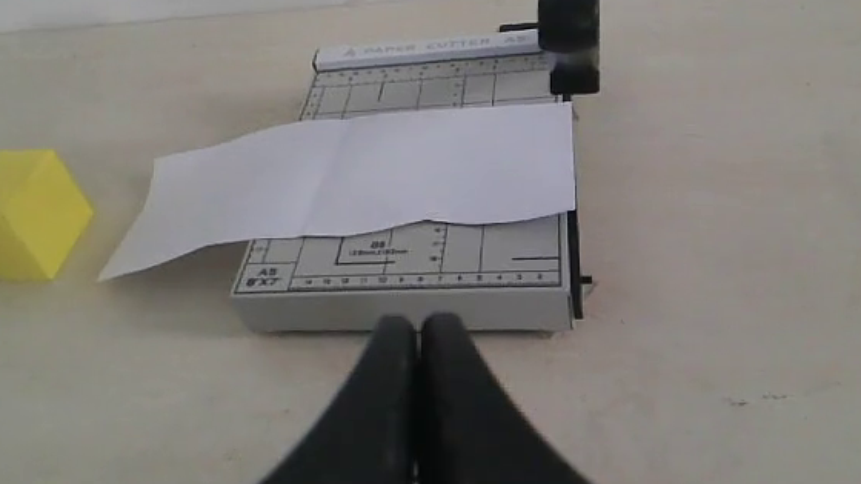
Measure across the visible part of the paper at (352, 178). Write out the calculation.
Real size ≈ 27.1 cm
Endpoints: (143, 208), (572, 148)
Apparent size = √((572 - 143)² + (208 - 148)²) = 433 px
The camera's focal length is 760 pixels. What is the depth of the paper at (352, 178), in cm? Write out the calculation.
Distance = focal length · real size / apparent size = 760 · 27.1 / 433 = 47.6 cm
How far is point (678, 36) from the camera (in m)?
0.565
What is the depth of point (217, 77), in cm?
64.3
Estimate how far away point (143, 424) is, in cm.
39.9
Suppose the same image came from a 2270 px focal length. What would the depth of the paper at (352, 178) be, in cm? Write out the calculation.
Distance = focal length · real size / apparent size = 2270 · 27.1 / 433 = 142.1 cm
